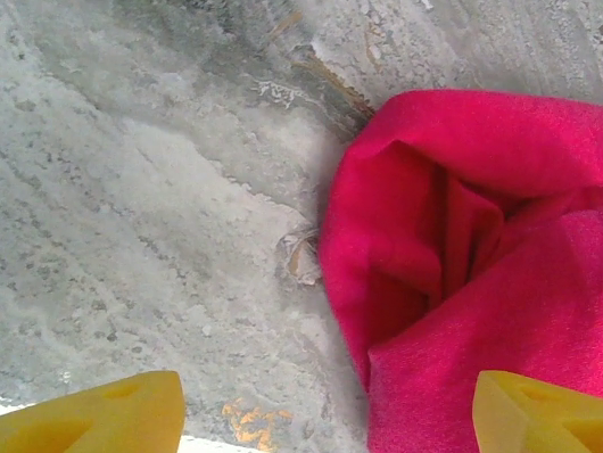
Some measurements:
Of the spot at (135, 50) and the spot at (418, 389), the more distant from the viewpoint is the spot at (418, 389).
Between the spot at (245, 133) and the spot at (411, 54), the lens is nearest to the spot at (245, 133).
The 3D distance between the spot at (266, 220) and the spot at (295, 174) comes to 2 cm.
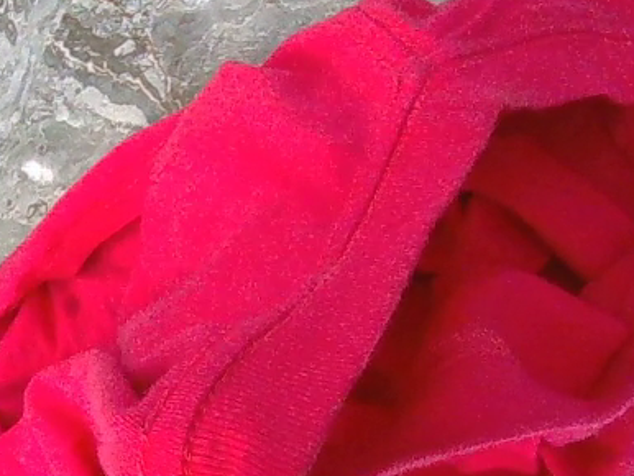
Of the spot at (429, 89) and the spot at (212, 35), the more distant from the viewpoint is the spot at (212, 35).
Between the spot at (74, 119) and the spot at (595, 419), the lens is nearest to the spot at (595, 419).
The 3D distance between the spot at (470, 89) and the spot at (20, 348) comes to 30 cm.
